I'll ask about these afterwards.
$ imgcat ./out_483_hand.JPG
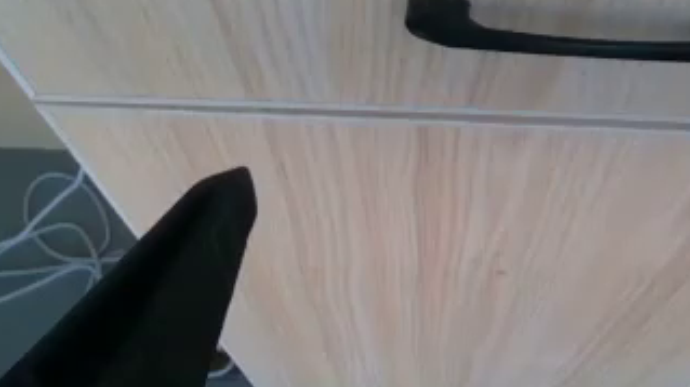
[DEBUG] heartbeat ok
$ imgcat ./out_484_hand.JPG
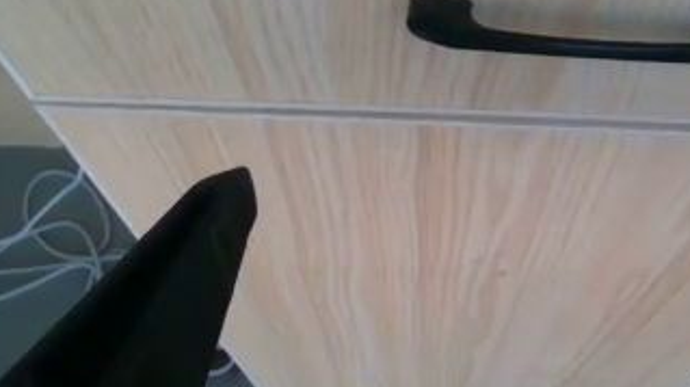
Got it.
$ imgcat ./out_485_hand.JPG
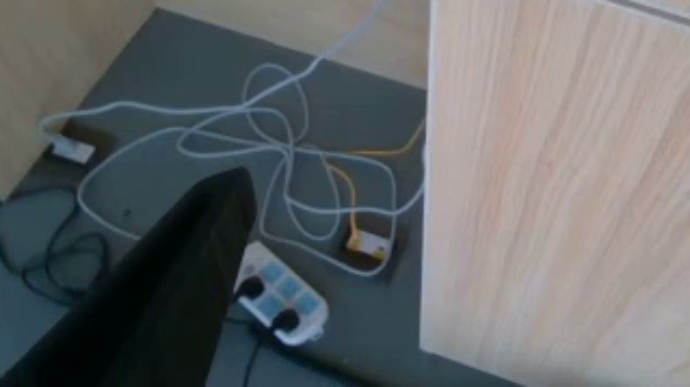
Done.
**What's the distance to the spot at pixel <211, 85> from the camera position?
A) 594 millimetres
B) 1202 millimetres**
B) 1202 millimetres

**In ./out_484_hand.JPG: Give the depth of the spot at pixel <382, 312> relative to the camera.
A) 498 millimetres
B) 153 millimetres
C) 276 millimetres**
A) 498 millimetres

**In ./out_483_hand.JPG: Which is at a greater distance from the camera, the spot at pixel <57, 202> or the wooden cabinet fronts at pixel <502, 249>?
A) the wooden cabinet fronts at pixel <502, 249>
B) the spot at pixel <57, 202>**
B) the spot at pixel <57, 202>

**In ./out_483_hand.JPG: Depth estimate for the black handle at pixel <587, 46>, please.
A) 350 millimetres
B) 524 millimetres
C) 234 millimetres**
C) 234 millimetres

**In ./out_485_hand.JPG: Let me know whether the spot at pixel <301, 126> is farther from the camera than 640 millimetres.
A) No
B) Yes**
B) Yes

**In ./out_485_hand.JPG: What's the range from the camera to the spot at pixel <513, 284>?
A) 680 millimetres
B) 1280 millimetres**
A) 680 millimetres

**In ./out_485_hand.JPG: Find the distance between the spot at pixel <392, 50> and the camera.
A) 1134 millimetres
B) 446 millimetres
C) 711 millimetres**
A) 1134 millimetres

